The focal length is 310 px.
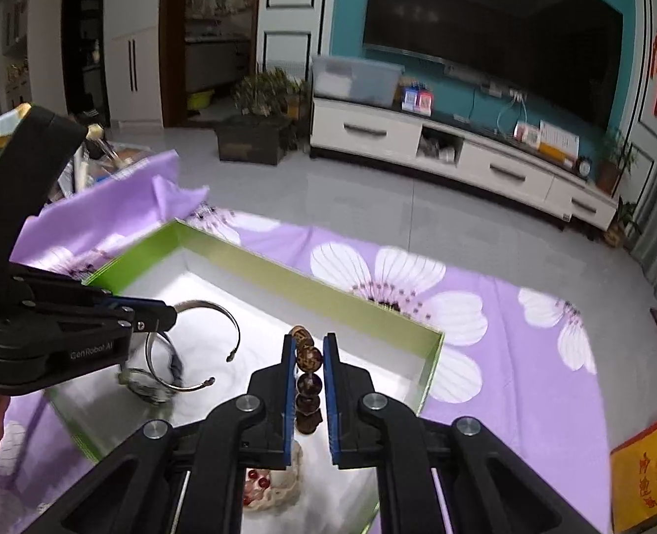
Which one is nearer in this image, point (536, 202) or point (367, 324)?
point (367, 324)

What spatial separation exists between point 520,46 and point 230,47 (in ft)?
9.48

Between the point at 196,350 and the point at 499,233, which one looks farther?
the point at 499,233

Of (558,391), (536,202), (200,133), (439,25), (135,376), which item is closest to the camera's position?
(135,376)

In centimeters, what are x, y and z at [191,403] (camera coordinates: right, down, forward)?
(-11.0, 11.2, 21.1)

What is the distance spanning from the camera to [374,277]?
1.175 ft

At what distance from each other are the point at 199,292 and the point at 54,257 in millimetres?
205

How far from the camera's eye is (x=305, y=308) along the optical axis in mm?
257

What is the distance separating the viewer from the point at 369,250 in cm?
39.3

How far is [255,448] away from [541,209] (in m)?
1.96

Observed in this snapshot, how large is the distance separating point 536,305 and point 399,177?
143.5cm

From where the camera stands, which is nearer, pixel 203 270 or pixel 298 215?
pixel 203 270

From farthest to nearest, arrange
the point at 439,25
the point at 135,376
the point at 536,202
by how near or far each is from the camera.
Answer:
1. the point at 536,202
2. the point at 439,25
3. the point at 135,376

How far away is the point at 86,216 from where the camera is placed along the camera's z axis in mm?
287

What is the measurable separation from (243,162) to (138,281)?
1512 millimetres

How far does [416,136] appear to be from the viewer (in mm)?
1462

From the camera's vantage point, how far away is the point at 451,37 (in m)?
1.25

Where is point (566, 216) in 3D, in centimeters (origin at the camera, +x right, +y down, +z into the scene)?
(147.1, -30.4, 143.3)

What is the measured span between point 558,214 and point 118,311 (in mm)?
2037

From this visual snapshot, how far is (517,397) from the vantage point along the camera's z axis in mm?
243

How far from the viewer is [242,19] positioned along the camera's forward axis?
8.788 feet

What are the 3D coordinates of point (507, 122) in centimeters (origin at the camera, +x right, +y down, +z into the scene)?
(111.2, -87.6, 148.0)

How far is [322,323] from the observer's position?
10.17 inches
